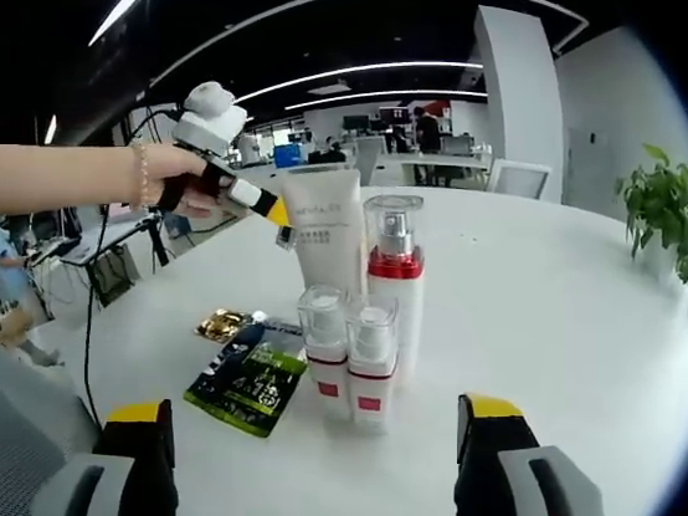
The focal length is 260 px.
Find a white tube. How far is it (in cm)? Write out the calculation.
Position in the image: (322, 198)
Edge pixels: (297, 236), (363, 229)
Apparent size = √((363 − 297)² + (236 − 229)²) = 66 px
True size ≈ 4.9 cm
Distance = focal length × true size ÷ apparent size = 260 × 4.9 ÷ 66 = 19.3 cm
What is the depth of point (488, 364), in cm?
22.0
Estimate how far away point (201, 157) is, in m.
0.23
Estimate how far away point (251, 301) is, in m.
0.40
